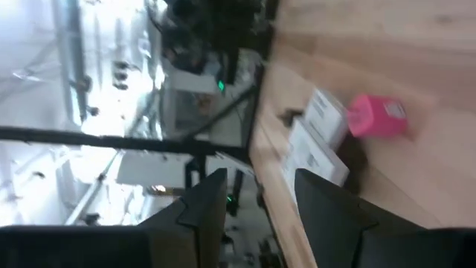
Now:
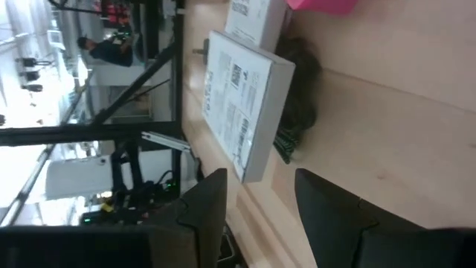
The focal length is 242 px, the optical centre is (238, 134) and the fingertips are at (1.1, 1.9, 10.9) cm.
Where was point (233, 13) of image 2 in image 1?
[313, 108]
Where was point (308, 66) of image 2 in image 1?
[358, 167]
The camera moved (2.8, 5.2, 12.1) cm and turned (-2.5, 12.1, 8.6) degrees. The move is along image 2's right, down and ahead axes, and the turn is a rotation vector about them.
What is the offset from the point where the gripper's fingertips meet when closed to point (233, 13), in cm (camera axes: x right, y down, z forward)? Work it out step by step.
In image 1: (313, 108)
Lens distortion: small
Corrected for the turn = (313, 108) rotated by (2.5, -12.1, -8.6) degrees = (255, 92)
Shift in y = 92 - 13 = 79 px
Pixels from centre = 92 - 134 = -42 px
Depth = (focal length × move down - pixels from centre × move ahead) / shift = (242 × 5.2 - (-42) × 12.1) / 79 = (1258.4 - (-508.2)) / 79 = 1766.6 / 79 = 22.4 cm
Right of the camera ≈ -0.5 cm
Down from the camera ≈ -11.4 cm
From the fingertips = (right, down, depth) - fingertips = (-0.5, -11.4, 22.4) - (1.1, 1.9, 10.9) = (-1.6, -13.3, 11.5) cm
If I closed now, would that point be between the fingertips? no
